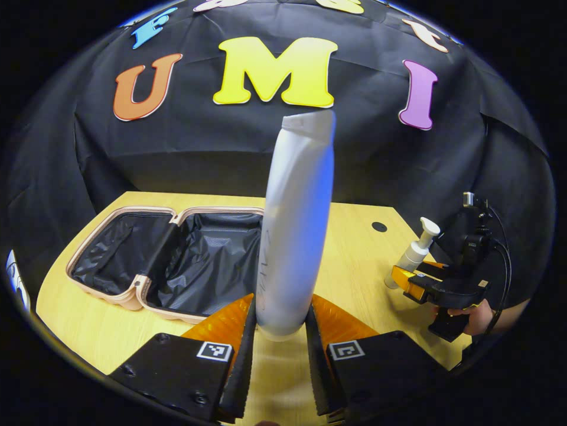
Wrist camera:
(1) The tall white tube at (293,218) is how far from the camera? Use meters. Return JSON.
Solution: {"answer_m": 0.075}
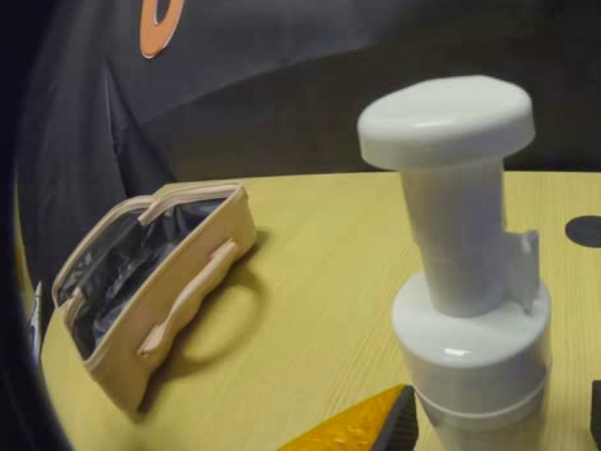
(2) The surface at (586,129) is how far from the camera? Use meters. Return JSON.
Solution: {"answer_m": 0.450}
